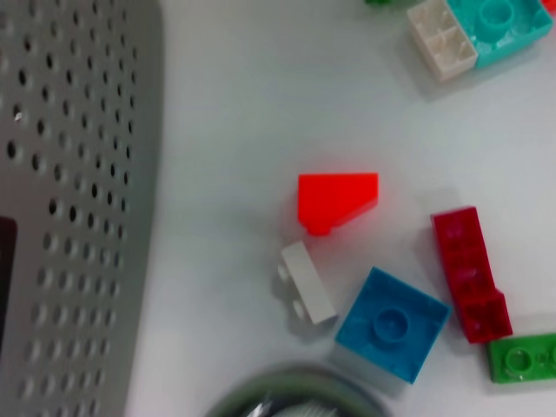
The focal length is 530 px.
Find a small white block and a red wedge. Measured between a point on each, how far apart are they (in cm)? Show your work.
Small white block: pixel (306, 282), depth ≈ 19.9 cm
Red wedge: pixel (336, 199), depth ≈ 20.2 cm
Difference in the image plane ≈ 3.4 cm
Depth difference = 20.2 - 19.9 = 0.3 cm
Total distance = sqrt(difference in the image plane^2 + depth difference^2) = sqrt(3.4^2 + 0.3^2) = 3.4 cm
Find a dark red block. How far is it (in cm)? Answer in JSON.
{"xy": [470, 273], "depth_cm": 19.3}
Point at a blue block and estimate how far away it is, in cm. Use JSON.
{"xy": [392, 324], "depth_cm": 19.5}
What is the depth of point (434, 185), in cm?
21.1
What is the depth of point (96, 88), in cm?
17.6
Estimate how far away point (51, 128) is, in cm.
15.1
